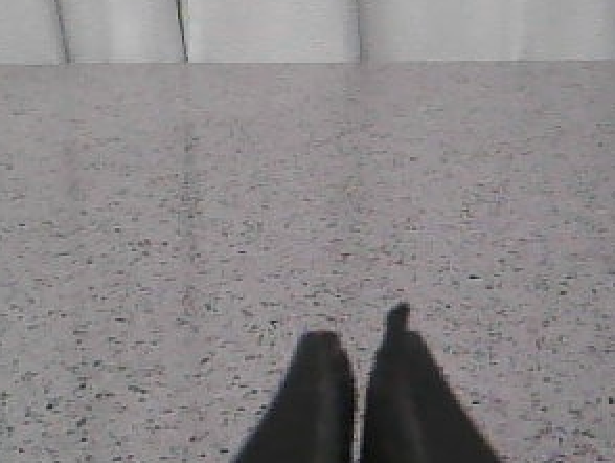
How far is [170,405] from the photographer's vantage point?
0.998 ft

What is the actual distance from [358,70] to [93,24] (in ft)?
0.550

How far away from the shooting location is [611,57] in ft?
1.951

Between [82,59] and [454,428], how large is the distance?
0.579 metres

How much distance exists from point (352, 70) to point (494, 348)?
306 millimetres

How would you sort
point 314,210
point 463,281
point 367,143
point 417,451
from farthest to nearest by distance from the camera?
1. point 367,143
2. point 314,210
3. point 463,281
4. point 417,451

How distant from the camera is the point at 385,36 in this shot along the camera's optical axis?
0.627 metres

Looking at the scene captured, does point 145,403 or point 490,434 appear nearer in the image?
point 490,434

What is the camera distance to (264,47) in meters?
0.615

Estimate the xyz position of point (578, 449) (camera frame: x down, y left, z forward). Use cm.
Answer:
(5.6, -7.1, 27.6)

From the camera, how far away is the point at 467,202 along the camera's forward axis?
0.418 m

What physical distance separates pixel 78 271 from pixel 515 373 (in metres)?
0.164

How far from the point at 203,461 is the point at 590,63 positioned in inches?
15.57

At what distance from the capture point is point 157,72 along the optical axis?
608 mm

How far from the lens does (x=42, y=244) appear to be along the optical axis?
0.405 m

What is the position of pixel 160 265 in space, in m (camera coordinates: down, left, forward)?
(0.012, 0.054, 0.383)

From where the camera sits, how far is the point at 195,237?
1.316 ft

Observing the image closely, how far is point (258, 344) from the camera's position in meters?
0.330

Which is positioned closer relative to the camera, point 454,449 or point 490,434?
point 454,449

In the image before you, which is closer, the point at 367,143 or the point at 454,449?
the point at 454,449

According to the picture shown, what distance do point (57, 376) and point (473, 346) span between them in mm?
126

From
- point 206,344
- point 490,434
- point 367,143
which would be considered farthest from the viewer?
point 367,143

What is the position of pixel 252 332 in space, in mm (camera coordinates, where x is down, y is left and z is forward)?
(32, 17, 336)
